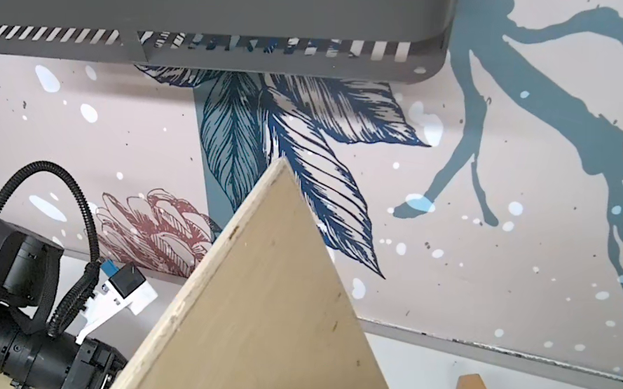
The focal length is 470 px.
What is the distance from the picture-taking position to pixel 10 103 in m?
0.599

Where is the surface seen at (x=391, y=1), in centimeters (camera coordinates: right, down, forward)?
(3.8, -8.9, 26.7)

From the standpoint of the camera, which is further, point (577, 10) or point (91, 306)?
point (91, 306)

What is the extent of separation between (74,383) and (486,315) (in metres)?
0.448

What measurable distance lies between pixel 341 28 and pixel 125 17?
0.141 m

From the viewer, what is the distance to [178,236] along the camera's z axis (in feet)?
2.079

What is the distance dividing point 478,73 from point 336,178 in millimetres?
162

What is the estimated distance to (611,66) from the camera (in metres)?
0.420

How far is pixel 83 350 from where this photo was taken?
0.383 metres

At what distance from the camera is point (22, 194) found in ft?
2.225

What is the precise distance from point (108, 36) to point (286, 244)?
0.215 meters

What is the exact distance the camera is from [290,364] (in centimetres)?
20.6

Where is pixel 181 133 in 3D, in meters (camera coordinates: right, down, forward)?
(-0.156, -0.065, 0.558)

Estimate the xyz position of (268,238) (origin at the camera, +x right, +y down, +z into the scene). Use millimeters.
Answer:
(-20, 19, 209)

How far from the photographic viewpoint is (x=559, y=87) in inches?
17.20

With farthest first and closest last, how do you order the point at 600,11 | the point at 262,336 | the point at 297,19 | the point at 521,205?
1. the point at 521,205
2. the point at 600,11
3. the point at 297,19
4. the point at 262,336

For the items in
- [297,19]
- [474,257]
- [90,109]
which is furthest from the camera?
[90,109]

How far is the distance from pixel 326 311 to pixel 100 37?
244 mm

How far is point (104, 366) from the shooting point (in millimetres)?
393

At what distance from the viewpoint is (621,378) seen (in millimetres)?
549

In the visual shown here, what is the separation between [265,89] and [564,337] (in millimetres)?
412

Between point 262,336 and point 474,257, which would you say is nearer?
point 262,336

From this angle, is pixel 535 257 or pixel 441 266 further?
pixel 441 266
